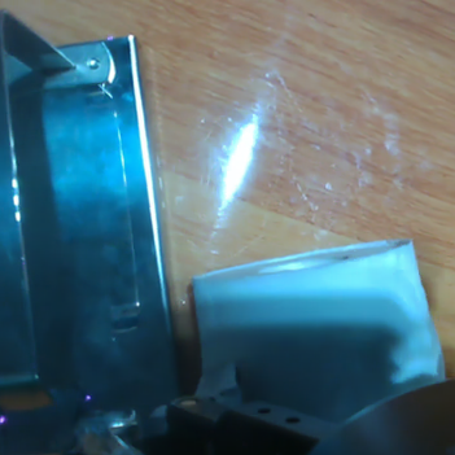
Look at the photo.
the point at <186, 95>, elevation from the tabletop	0.0 inches.
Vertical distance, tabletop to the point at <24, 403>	3.1 inches.
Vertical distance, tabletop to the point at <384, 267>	1.0 inches.
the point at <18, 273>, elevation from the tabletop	3.4 inches.
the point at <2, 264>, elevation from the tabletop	3.3 inches.
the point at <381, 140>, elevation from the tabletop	0.0 inches.
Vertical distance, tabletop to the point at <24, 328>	3.4 inches.
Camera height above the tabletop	10.8 inches.
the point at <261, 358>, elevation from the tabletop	0.8 inches.
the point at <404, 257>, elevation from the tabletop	0.9 inches.
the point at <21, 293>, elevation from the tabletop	3.4 inches.
